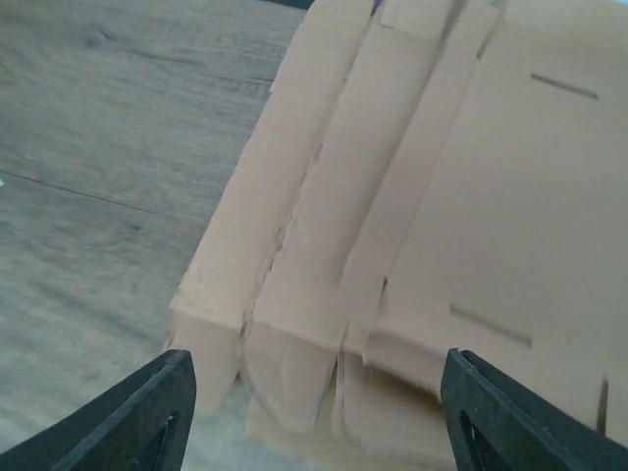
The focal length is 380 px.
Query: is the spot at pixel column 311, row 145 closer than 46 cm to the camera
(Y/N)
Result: Y
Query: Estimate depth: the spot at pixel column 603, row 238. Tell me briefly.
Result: The camera is 24.5 cm from the spot at pixel column 603, row 238.
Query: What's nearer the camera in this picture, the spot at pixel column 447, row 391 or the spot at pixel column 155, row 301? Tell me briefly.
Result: It's the spot at pixel column 447, row 391.
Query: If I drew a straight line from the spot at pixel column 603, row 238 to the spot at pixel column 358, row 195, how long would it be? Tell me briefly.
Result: My estimate is 16.1 cm.
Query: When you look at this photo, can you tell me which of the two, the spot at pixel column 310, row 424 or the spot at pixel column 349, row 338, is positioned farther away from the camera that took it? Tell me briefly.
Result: It would be the spot at pixel column 349, row 338.
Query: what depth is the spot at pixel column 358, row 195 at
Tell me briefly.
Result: About 26.0 cm from the camera.
